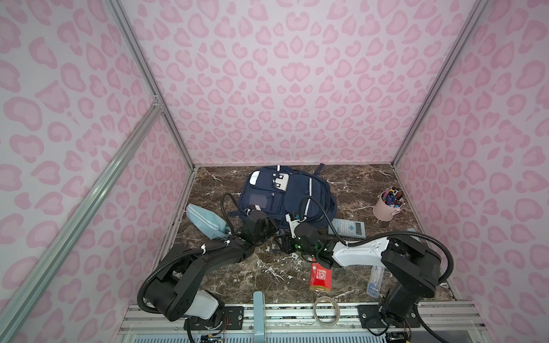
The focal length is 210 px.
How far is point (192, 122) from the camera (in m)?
1.058
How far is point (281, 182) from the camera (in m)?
1.050
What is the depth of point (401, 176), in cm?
122.5
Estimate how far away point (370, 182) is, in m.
1.146
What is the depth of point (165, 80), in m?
0.898
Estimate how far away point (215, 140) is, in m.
1.142
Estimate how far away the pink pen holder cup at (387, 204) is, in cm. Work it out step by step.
Physical span ≈ 10.6 cm
Opposite edges: (378, 195), (396, 213)
Span in the image = √((396 - 378)² + (213 - 195)²) = 25 px
Distance from the camera = focal length · physical span / span in the image = 210 · 10.6 / 25 = 89.0 cm
